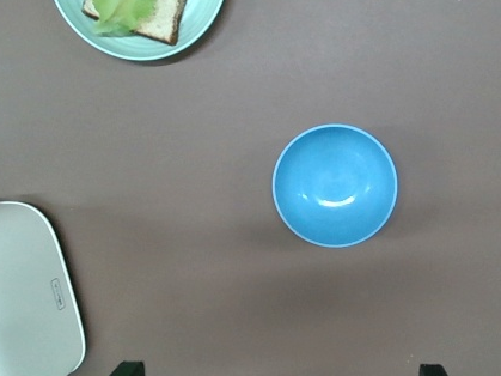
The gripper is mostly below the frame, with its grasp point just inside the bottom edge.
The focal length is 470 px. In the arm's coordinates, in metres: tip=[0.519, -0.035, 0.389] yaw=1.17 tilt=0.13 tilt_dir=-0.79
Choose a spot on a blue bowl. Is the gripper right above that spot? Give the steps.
Blue bowl: pixel (335, 176)
Spot straight below the gripper: (320, 183)
Offset right in the image ≈ 0.017 m
Offset up in the image ≈ 0.007 m
Image right, in the arm's axes = (cos(yaw), sin(yaw)) = (cos(1.17), sin(1.17)) = (0.390, 0.921)
Image up, in the arm's axes = (-sin(yaw), cos(yaw)) = (-0.921, 0.390)
Move = offset right * image right + offset up * image up = 0.017 * (0.390, 0.921) + 0.007 * (-0.921, 0.390) = (0.000, 0.018) m
Target = tip + move = (0.519, -0.035) + (0.000, 0.018) = (0.519, -0.017) m
Length of the move = sqrt(0.000^2 + 0.018^2) = 0.018 m
Lined up (within 0.02 m)? 0.018 < 0.02, so yes
